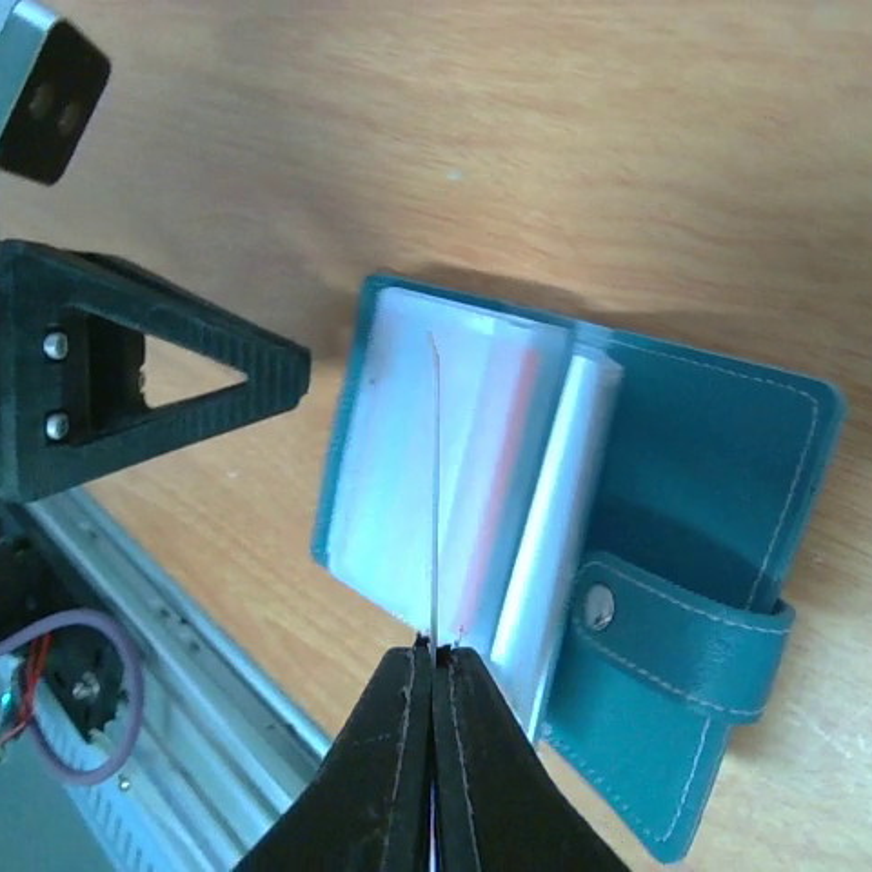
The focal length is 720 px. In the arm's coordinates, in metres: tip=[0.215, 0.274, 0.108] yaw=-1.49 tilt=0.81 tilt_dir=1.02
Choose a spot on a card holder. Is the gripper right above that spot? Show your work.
Card holder: pixel (713, 453)
Spot straight below the gripper: (630, 600)
Gap right in the picture: about 0.008 m
Gap up in the picture: about 0.028 m
Picture right, in the arm's axes = (cos(yaw), sin(yaw)) = (cos(-1.49), sin(-1.49)) = (0.081, -0.997)
Picture up, in the arm's axes = (-sin(yaw), cos(yaw)) = (0.997, 0.081)
Move = gap right * picture right + gap up * picture up = 0.008 * (0.081, -0.997) + 0.028 * (0.997, 0.081) = (0.029, -0.006) m
Target = tip + move = (0.215, 0.274) + (0.029, -0.006) = (0.244, 0.268) m
Length of the move = sqrt(0.029^2 + (-0.006)^2) = 0.030 m
Lined up (within 0.02 m)? 0.030 >= 0.02, so no
